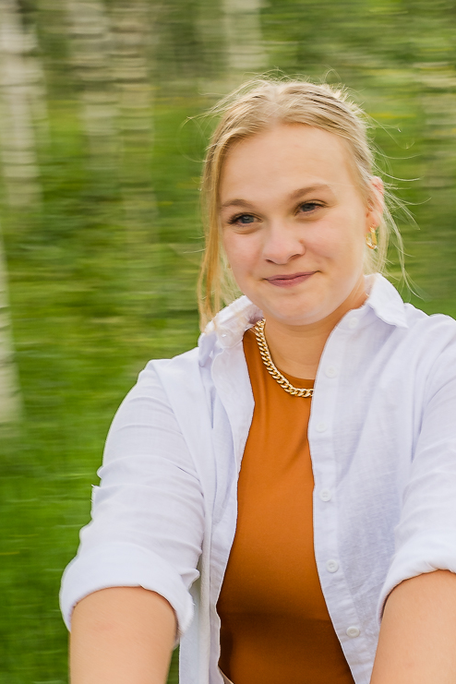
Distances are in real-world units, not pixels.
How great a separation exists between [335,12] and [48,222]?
3.25m

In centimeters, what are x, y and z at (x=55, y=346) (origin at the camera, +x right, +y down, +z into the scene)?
(-109, 3, 619)

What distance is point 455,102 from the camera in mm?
9068

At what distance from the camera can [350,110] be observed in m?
1.94

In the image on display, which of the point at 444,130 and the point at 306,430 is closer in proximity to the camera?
the point at 306,430

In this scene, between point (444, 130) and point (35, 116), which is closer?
point (444, 130)

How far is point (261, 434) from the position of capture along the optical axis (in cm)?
174

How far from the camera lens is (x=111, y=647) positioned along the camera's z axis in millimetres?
1385

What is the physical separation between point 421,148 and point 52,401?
215 inches

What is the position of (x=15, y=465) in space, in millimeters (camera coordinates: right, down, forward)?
(-994, 580, 4512)

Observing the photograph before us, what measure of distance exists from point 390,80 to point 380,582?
7.85 meters

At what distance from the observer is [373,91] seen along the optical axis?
8886 millimetres

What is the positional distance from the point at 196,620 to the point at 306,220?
2.52 ft

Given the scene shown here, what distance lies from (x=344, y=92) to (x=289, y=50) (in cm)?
754

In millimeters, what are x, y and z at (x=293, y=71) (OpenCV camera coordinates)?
(619, -2543, 9307)

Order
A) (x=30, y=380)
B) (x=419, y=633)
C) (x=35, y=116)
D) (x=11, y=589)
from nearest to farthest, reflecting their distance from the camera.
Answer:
1. (x=419, y=633)
2. (x=11, y=589)
3. (x=30, y=380)
4. (x=35, y=116)

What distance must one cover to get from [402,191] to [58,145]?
5.67 meters

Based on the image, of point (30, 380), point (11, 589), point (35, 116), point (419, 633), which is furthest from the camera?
point (35, 116)

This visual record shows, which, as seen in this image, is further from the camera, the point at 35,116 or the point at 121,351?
the point at 35,116

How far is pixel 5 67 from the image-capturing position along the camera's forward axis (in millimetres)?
11724

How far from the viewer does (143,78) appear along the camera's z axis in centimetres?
1014

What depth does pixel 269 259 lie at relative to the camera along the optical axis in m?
1.69

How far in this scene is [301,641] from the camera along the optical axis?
5.57 feet
